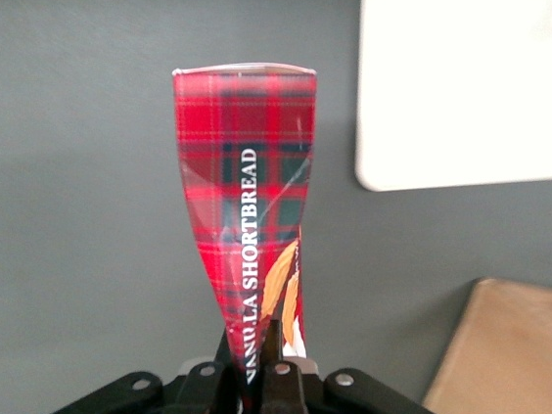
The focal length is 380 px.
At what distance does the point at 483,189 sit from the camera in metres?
0.508

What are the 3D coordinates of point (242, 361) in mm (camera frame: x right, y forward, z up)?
(-11, 119, -49)

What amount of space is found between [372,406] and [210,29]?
0.403 meters

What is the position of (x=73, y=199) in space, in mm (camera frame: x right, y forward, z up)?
(-236, 443, 9)

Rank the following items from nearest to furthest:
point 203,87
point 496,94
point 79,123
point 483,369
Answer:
point 203,87
point 79,123
point 496,94
point 483,369

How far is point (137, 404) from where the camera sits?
10.0 cm

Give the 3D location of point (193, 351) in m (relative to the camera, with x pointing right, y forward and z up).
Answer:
(-0.117, 0.531, -0.204)

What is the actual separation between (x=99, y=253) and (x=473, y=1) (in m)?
0.529

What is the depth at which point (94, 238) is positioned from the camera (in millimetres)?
460

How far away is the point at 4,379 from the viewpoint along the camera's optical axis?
50.6 centimetres

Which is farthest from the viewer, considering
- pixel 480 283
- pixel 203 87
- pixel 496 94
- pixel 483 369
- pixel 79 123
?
pixel 480 283

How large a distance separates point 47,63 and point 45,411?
0.467m

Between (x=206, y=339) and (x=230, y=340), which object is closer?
(x=230, y=340)

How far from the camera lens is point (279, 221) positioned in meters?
0.111

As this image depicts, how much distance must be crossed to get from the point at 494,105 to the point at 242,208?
47.8cm

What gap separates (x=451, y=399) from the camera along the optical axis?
1.823 feet

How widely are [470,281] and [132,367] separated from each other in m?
0.502

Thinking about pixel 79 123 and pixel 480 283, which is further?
pixel 480 283

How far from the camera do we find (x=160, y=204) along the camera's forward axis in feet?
1.502

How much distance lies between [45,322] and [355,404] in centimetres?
51.4

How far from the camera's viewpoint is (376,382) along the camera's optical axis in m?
0.107

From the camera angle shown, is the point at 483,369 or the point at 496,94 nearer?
the point at 496,94

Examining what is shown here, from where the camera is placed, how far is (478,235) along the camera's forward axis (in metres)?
0.530
